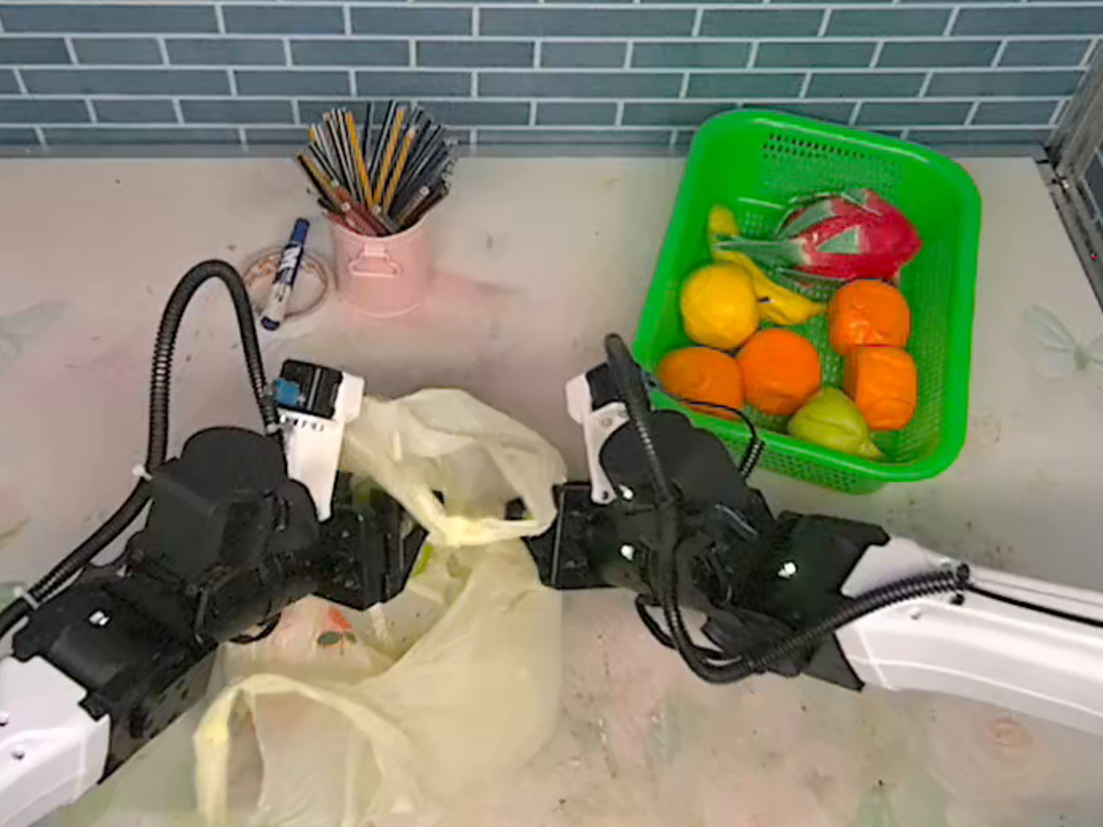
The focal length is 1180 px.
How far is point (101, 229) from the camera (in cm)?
117.4
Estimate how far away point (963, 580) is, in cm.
55.9
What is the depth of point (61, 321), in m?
1.104
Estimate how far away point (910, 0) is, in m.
1.129
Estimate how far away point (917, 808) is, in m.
0.833
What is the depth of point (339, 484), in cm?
71.6
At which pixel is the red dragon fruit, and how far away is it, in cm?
(838, 235), 106.5 cm
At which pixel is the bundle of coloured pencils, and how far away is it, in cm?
(380, 170), 105.6 cm
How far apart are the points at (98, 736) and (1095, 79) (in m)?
1.103
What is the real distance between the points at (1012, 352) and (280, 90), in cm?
75.6
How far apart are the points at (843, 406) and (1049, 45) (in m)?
0.475
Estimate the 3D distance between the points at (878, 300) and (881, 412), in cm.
12.1
